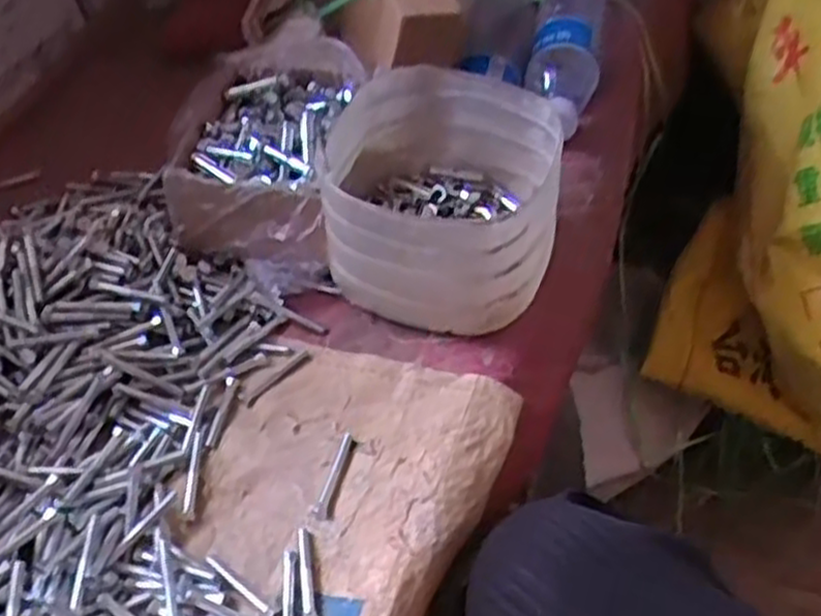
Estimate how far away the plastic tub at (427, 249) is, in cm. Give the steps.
Edge pixels: (441, 68), (441, 332)
Real span ≈ 18.8 cm
Apparent span = 332 − 68 = 264 px
Focal length ≈ 820 px
Depth = focal length × real span / apparent span = 820 × 18.8 / 264 = 58.4 cm
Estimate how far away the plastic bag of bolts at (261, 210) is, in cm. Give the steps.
Edge pixels: (318, 19), (262, 284)
Real span ≈ 21.9 cm
Apparent span = √((318 − 262)² + (284 − 19)²) = 271 px
Depth = focal length × real span / apparent span = 820 × 21.9 / 271 = 66.3 cm
